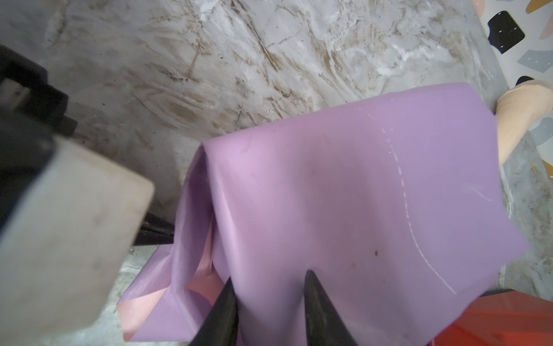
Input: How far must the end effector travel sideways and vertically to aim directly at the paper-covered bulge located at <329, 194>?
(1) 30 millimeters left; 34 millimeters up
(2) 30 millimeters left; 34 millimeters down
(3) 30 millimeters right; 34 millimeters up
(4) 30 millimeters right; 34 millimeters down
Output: 3
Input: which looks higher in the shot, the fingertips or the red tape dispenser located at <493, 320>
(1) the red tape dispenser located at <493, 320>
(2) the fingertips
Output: 2
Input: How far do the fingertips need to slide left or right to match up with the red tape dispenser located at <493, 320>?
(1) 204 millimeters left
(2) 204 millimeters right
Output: 2
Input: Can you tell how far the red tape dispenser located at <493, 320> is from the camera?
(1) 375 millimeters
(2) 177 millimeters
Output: 2
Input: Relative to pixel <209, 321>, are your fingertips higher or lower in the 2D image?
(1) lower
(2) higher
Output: 2
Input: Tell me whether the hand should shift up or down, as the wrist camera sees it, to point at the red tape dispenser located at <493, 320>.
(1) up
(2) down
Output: 2
